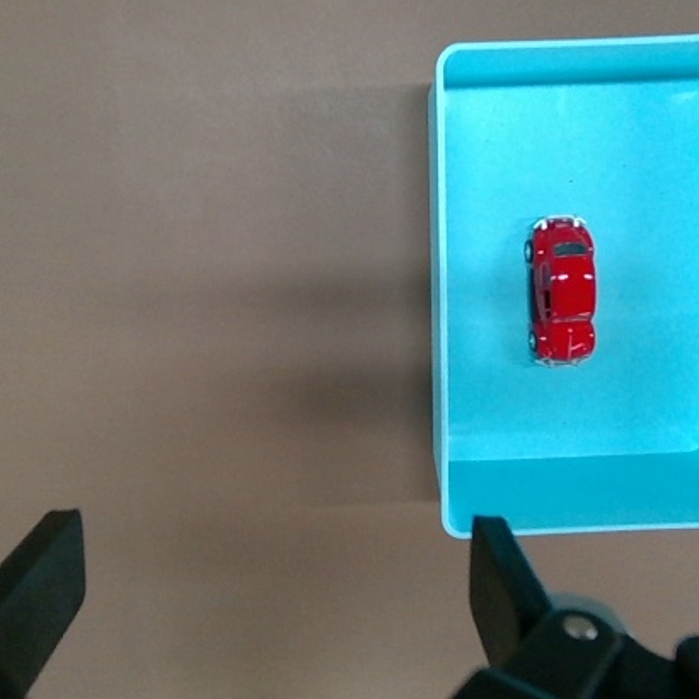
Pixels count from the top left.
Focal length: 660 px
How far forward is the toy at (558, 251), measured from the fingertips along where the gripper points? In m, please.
0.320 m from the fingertips.
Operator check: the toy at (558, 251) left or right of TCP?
Right.
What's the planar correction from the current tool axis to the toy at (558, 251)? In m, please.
Move 0.182 m to the right and 0.053 m up.
